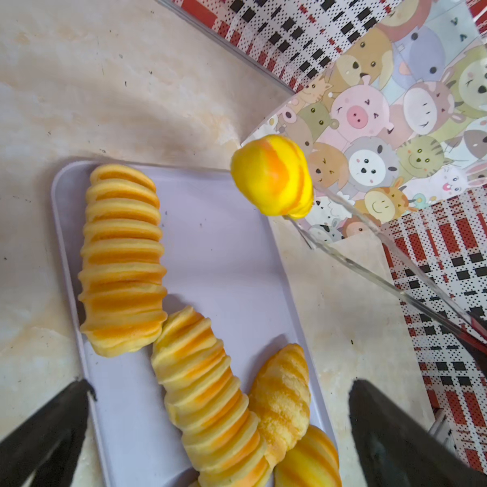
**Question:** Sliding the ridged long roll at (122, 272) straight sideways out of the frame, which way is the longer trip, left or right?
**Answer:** Right.

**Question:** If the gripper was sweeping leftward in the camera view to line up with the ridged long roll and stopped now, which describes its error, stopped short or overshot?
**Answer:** Stopped short.

